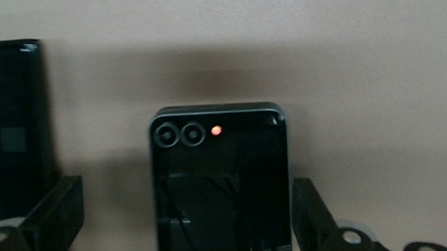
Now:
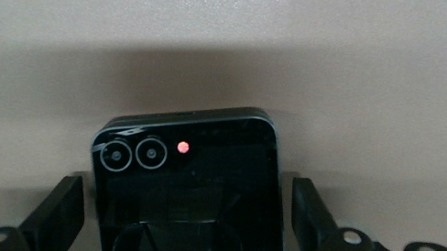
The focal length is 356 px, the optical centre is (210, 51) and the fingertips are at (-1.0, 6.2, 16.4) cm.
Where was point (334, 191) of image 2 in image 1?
[342, 171]
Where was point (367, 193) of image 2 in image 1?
[369, 173]
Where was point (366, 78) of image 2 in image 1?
[373, 68]
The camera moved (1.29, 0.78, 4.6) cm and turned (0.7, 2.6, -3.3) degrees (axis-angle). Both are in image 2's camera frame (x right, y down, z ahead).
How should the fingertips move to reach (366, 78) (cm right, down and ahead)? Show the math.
In image 1: (373, 68)
Lens distortion: small
Without the rotation = (373, 68) rotated by (-0.7, -2.6, 3.3) degrees = (353, 81)
Disparity in x = 353 - 366 = -13 px
Pixels from centre = 353 - 210 = 143 px
Depth = (focal length * move right - pixels from centre * move ahead) / disparity = (356 * 1.29 - 143 * 4.6) / (-13) = (459.24 - 657.8) / (-13) = -198.56 / (-13) = 15.3 cm
Right of the camera = (x - centre x) * depth / focal length = (366 - 210) * 15.3 / 356 = 6.7 cm
Down from the camera = (y - centre y) * depth / focal length = (78 - 51) * 15.3 / 356 = 1.2 cm
From the fingertips = (right, down, depth) - fingertips = (6.7, 1.2, 15.3) - (-1.0, 6.2, 16.4) = (7.7, -5.0, -1.1) cm
Between the fingers? no
